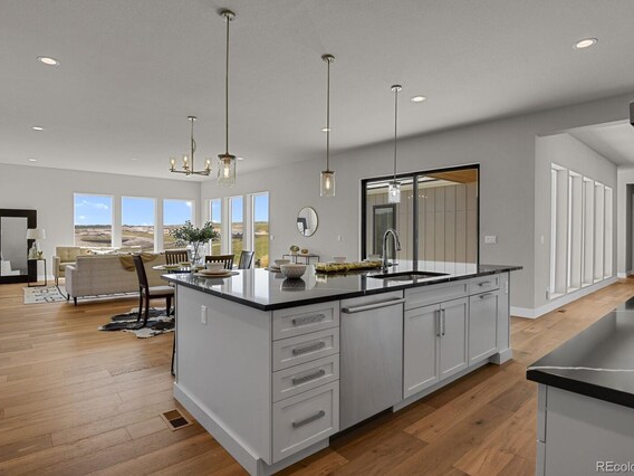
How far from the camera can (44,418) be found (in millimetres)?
2416

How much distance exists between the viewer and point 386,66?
11.8 ft

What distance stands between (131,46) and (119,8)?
0.56m

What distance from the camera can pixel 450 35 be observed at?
303 cm

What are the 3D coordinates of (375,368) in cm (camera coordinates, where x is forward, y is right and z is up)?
(225, 34, -76)

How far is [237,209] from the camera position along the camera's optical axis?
1079cm

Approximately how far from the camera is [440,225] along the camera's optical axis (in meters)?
6.16

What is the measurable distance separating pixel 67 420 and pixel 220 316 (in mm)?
1283

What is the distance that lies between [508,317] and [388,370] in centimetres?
182

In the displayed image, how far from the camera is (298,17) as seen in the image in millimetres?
2770

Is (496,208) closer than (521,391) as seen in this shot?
No

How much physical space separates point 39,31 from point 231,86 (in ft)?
5.56

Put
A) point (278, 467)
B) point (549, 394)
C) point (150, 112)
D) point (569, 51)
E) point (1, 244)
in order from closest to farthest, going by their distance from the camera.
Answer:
point (549, 394) < point (278, 467) < point (569, 51) < point (150, 112) < point (1, 244)

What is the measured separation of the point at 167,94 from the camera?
433 centimetres

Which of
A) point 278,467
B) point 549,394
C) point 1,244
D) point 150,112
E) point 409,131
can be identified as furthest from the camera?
point 1,244

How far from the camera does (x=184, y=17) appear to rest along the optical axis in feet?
9.04

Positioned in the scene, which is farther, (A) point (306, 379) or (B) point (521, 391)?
(B) point (521, 391)

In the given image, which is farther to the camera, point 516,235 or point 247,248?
point 247,248

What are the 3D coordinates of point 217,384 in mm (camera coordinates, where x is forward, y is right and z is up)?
(2173, -568, -833)

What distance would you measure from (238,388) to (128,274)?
5.28m

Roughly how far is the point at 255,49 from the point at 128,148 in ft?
15.9

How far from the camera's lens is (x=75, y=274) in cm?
598

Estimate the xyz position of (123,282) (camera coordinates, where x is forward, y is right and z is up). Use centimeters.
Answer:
(642, -326, -74)
